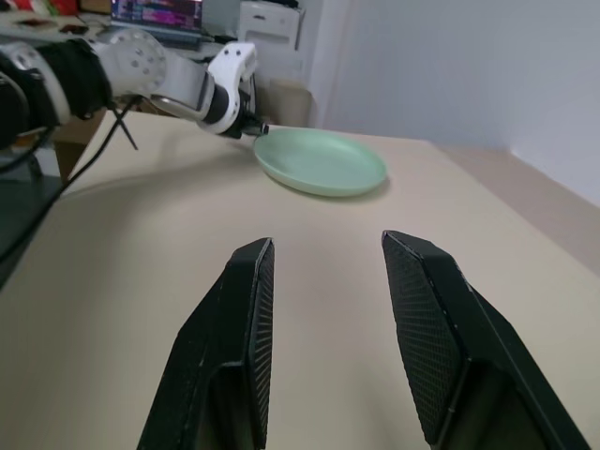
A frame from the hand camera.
(1) Does point (433,305) fall at a range of less than 200 mm from the camera?
Solution: Yes
(2) How far away does point (266,153) sit from the point where this was shot? A rough figure will do. Tell me briefly.
Solution: Point (266,153) lies at roughly 531 mm from the camera.
(3) does point (138,77) exceed 200 mm in distance from the camera
Solution: Yes
(4) How far is point (221,131) from point (266,153)? A rough figure will do. Answer in a sentence.
Solution: Point (266,153) lies at a distance from point (221,131) of about 87 mm.
(5) From where this photo was taken, how far away is point (232,320)? A rough figure will do. Tell me briefly.
Solution: The z-distance from the camera to point (232,320) is 64 mm.
(6) What distance is point (31,248) from the camera at? A rough figure will do. Tell me briefly.
Solution: The camera's distance to point (31,248) comes out to 329 mm.
(7) Is it the case that point (221,131) lies farther from the camera than point (219,310)?
Solution: Yes
(8) Could you work out the distance between point (138,77) and point (232,320)? A rough figure will do. Tell me briefly.
Solution: From point (138,77) to point (232,320) it is 358 mm.
